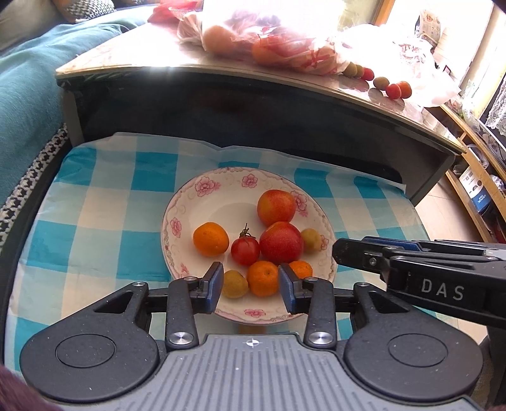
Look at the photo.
**Question:** Reading the photo as a north-up map, which of the small brown round fruit at (380, 83) or the cherry tomato at (245, 250) would you reach first when walking in from its southern edge?
**Answer:** The cherry tomato

**Question:** Were the cherry tomato at (245, 250) and the small brown round fruit at (380, 83) swapped, would the camera then see the cherry tomato at (245, 250) to the left or right of the small brown round fruit at (380, 83)?
**Answer:** Right

**Question:** To crop the cherry tomato at (245, 250) out of the photo while keeping the small brown round fruit at (380, 83), which edge should you trim from: top or bottom?
**Answer:** Bottom

